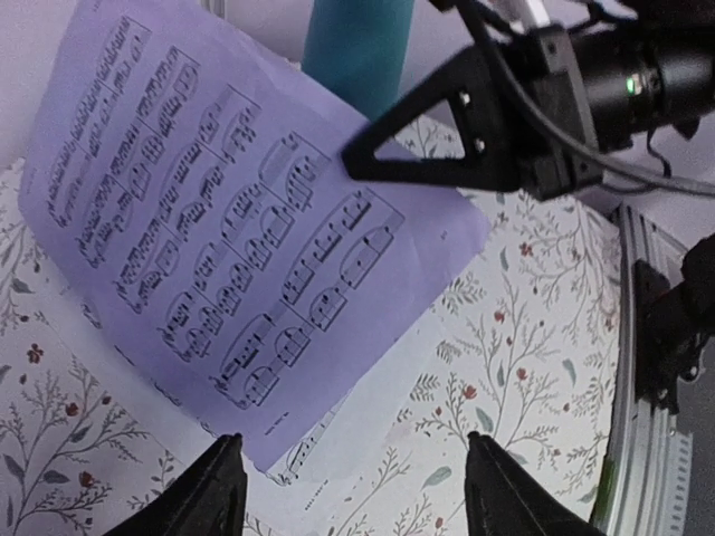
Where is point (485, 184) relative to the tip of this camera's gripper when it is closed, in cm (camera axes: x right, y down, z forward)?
(5.7, -8.6, 6.4)

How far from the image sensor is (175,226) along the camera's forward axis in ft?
0.662

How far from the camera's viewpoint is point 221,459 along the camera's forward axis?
0.077 meters

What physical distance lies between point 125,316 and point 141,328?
0.015 meters

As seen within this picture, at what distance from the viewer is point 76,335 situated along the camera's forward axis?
0.244 metres

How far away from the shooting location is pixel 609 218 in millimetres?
509

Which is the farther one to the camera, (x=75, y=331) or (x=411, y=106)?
(x=75, y=331)

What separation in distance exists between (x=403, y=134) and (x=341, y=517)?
40.9 centimetres

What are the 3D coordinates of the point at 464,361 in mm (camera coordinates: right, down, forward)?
(91, 81, 300)

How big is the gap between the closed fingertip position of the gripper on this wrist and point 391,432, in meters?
0.181

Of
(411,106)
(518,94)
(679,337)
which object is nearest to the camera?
(518,94)

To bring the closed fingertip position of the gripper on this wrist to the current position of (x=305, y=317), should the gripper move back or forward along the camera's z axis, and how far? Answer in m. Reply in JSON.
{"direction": "forward", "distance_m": 0.108}

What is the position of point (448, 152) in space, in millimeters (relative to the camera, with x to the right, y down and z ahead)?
(117, -136, 447)

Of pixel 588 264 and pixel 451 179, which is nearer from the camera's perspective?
pixel 451 179

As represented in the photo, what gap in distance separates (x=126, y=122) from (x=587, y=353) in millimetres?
430

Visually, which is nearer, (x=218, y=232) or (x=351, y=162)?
(x=351, y=162)

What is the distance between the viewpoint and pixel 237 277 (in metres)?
0.203

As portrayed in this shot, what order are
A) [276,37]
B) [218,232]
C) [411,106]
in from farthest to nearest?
[276,37], [218,232], [411,106]

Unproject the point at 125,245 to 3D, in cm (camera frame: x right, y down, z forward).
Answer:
(-14.4, -1.1, 21.1)

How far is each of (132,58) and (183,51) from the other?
3.5 cm

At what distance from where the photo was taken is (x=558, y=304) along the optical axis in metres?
0.352

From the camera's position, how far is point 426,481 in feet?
0.792

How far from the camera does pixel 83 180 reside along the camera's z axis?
20.4 centimetres

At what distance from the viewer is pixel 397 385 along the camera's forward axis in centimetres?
27.8

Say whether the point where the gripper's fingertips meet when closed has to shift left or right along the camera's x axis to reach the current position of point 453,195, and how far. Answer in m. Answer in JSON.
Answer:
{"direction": "right", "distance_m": 0.048}

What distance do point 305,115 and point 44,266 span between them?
0.282 m

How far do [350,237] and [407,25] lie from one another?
19.1 cm
